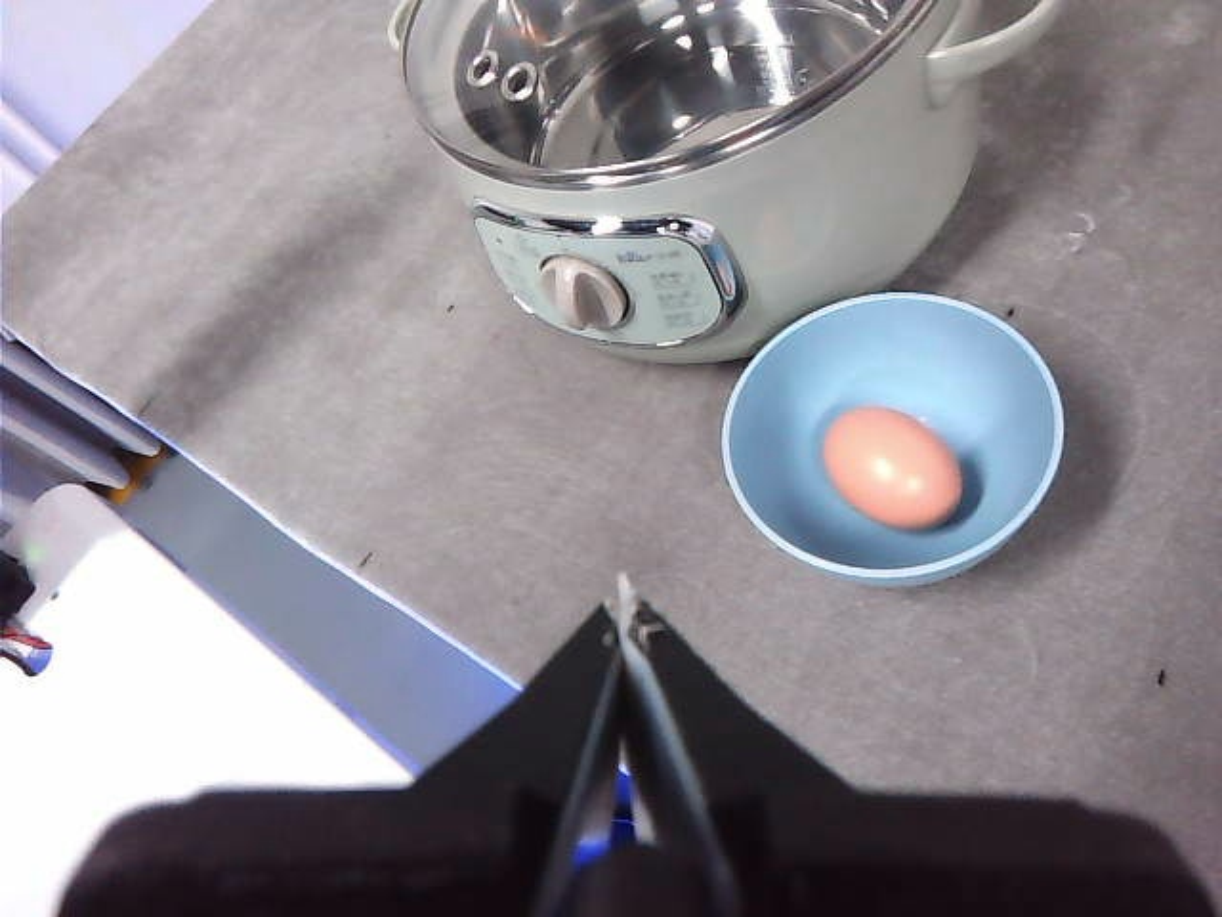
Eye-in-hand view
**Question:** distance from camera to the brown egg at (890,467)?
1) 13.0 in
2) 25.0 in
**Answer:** 1) 13.0 in

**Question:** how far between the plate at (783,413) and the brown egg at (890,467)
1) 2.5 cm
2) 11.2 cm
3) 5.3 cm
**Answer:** 3) 5.3 cm

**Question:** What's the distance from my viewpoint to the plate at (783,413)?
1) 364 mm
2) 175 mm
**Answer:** 1) 364 mm

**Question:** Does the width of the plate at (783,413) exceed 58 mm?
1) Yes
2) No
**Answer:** 1) Yes

